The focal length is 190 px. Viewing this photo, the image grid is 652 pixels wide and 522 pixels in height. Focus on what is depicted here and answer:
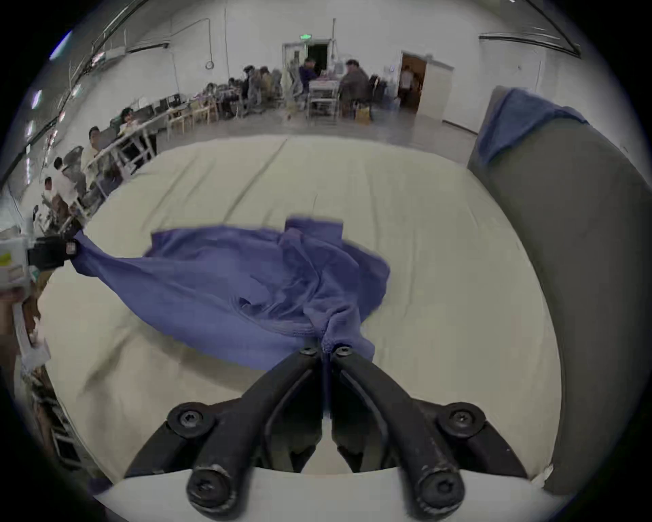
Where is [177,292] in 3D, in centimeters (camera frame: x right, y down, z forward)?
(-18.9, 4.0, 19.6)

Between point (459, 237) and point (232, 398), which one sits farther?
point (459, 237)

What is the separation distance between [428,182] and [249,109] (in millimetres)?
4713

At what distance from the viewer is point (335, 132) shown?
2.396 m

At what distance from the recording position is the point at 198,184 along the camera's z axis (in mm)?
537

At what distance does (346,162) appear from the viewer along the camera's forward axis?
62.2cm

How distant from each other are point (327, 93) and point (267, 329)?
3459mm

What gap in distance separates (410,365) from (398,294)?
12.4 cm

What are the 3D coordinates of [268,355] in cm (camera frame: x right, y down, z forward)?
(-5.3, 8.6, 15.9)

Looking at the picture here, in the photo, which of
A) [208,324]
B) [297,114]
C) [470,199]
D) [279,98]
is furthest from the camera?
[279,98]

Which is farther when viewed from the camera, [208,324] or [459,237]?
[459,237]

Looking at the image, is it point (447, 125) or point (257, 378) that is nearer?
point (257, 378)

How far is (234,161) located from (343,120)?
10.701 feet

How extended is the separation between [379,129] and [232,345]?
11.590 ft

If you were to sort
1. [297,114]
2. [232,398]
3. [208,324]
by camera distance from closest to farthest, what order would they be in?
[208,324] → [232,398] → [297,114]

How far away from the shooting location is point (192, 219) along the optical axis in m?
0.428

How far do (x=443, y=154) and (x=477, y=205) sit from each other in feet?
8.642

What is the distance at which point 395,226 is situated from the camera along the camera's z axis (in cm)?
42.5

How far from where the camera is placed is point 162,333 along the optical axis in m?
0.251

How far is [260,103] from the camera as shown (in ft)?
10.706

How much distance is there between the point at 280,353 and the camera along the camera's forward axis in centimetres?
15.9

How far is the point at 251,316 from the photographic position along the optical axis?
0.181 m

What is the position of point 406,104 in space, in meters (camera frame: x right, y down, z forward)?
(2.658, -5.136, 4.601)
